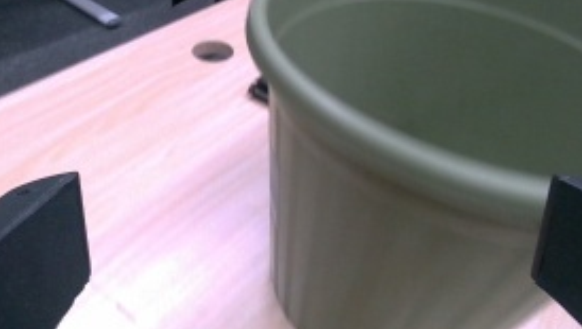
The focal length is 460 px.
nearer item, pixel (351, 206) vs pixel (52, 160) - Pixel (351, 206).
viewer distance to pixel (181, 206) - 37 centimeters.
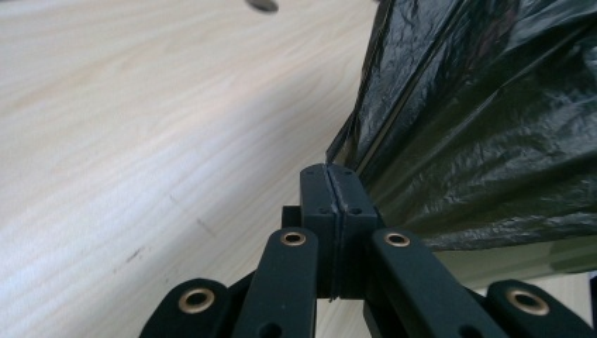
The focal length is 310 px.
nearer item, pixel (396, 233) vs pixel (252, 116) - Pixel (396, 233).
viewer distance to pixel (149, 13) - 33 centimeters.
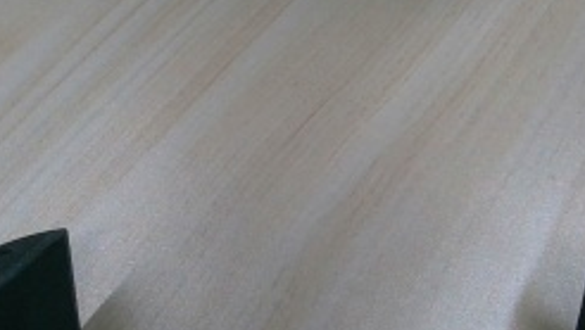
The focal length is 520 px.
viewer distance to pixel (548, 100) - 13 centimeters.
